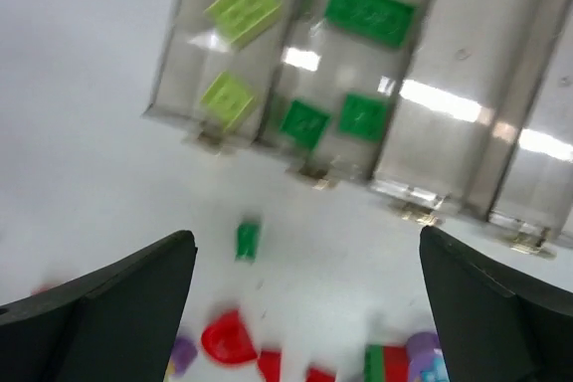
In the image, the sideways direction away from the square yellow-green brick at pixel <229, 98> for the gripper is right.
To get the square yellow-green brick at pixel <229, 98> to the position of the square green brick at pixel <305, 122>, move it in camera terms 58 millimetres right, 19 millimetres down and 7 millimetres back.
